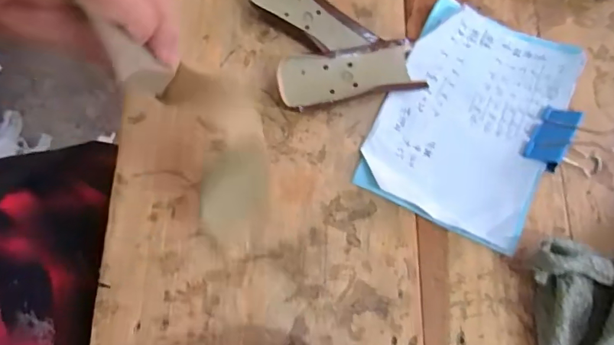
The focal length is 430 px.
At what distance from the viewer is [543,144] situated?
34.6 centimetres

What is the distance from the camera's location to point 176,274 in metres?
0.311

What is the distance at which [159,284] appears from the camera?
1.012ft

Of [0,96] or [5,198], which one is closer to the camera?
[5,198]

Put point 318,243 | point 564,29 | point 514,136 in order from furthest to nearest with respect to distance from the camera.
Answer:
point 564,29 > point 514,136 > point 318,243

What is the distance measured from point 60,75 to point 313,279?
108.7 centimetres

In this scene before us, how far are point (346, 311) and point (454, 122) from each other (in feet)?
0.581

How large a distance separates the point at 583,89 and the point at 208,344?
1.215 feet

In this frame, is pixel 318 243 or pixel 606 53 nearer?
pixel 318 243

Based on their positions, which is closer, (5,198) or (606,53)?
(5,198)

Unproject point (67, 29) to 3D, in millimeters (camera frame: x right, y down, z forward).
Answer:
(-113, -67, 197)

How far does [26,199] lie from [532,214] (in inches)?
16.23

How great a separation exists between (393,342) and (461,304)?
0.058 m

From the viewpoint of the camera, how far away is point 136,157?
33.2 cm

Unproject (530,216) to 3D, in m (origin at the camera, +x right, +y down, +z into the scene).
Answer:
(0.174, 0.035, 0.343)

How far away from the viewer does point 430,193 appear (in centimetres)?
33.9

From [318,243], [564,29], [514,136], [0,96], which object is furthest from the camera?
[0,96]

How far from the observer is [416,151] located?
351 millimetres

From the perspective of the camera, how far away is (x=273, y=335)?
0.306m

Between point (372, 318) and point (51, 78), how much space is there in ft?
3.719

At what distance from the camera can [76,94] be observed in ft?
3.644

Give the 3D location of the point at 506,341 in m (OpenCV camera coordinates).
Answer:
(0.143, 0.121, 0.315)

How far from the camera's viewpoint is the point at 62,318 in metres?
0.324
